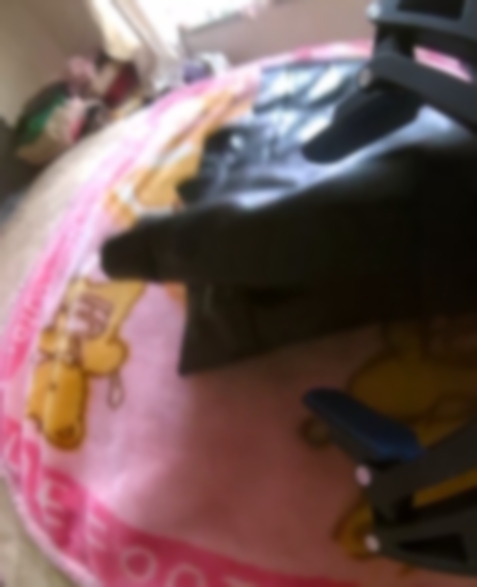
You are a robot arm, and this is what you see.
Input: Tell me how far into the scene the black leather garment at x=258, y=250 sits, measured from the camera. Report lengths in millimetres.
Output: about 139 millimetres
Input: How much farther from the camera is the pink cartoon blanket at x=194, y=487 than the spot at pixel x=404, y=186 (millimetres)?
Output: about 43 millimetres
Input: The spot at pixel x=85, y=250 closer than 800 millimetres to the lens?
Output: yes
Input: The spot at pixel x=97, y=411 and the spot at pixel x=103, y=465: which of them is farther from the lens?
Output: the spot at pixel x=97, y=411
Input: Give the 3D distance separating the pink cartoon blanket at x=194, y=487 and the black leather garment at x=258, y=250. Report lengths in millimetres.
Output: about 149 millimetres
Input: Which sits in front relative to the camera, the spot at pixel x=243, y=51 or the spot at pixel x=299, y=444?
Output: the spot at pixel x=299, y=444
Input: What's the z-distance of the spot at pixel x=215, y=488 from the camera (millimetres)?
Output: about 139 millimetres
